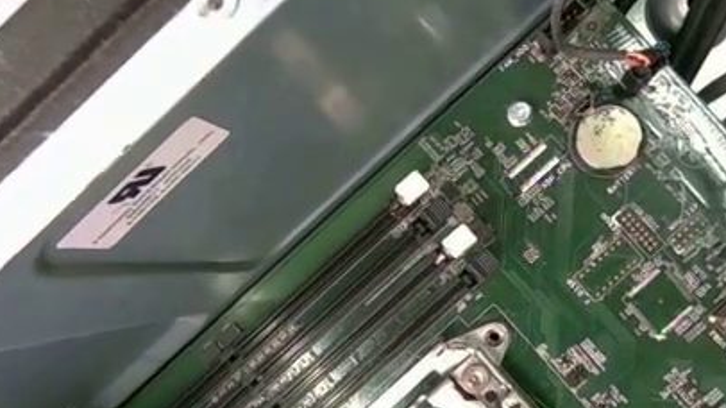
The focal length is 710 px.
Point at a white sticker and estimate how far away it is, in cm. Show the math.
Position in the image: (186, 149)
Edge pixels: (82, 247), (211, 123)
Span in the image = sqrt((211 - 82)^2 + (247 - 123)^2) = 179 px
Physical span: about 3.0 cm
Depth = focal length * physical span / span in the image = 710 * 3.0 / 179 = 11.9 cm
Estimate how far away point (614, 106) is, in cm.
21.3
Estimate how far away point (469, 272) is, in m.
0.207
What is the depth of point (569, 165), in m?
0.219
